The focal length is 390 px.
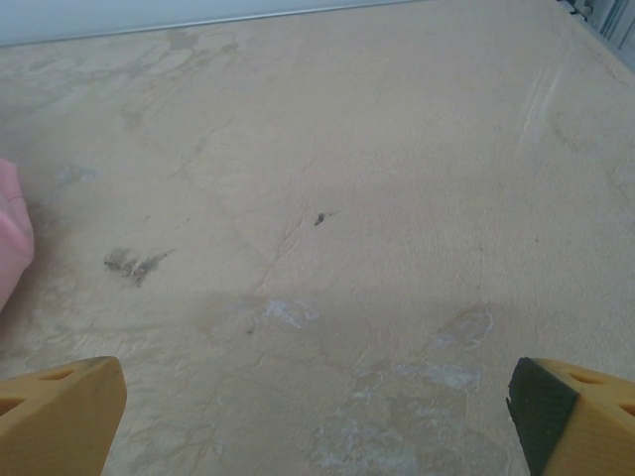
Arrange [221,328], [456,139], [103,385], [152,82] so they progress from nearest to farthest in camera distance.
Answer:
[103,385] < [221,328] < [456,139] < [152,82]

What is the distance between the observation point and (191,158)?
24.6 cm

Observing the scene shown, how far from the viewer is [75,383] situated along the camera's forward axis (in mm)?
77

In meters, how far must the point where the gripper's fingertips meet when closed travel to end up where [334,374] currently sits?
0.067

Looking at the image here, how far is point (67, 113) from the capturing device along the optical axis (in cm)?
29.0

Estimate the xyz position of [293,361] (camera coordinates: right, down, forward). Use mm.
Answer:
(-9, 52, 161)

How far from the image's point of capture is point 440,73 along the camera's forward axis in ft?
0.924

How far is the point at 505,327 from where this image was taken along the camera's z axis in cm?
16.2

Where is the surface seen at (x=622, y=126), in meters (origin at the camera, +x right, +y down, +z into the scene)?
(0.184, -0.065, 0.232)

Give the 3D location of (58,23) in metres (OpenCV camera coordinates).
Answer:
(-0.284, -0.234, 0.427)

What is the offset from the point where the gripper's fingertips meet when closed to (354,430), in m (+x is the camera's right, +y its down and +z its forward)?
(0.014, 0.038, 0.049)

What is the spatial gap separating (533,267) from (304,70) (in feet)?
0.704

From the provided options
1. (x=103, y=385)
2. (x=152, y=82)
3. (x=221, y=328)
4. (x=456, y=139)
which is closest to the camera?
(x=103, y=385)

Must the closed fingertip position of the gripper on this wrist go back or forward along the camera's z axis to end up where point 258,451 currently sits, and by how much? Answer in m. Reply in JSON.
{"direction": "forward", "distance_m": 0.047}

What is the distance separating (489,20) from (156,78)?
279 millimetres

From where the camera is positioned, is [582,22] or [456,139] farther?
[582,22]

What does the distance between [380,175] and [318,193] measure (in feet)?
0.122

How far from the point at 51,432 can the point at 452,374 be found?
0.132m

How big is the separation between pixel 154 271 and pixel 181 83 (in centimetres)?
17.5

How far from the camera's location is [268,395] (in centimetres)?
15.3

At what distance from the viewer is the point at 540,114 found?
0.245 m

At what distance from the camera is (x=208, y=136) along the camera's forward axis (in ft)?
0.847

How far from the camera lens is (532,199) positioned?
20.3 cm

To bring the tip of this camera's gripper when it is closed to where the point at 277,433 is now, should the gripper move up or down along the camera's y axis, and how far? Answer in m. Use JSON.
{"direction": "down", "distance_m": 0.040}

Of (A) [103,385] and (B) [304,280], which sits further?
(B) [304,280]

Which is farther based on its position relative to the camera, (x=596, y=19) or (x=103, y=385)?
(x=596, y=19)

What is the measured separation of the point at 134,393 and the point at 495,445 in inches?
5.48
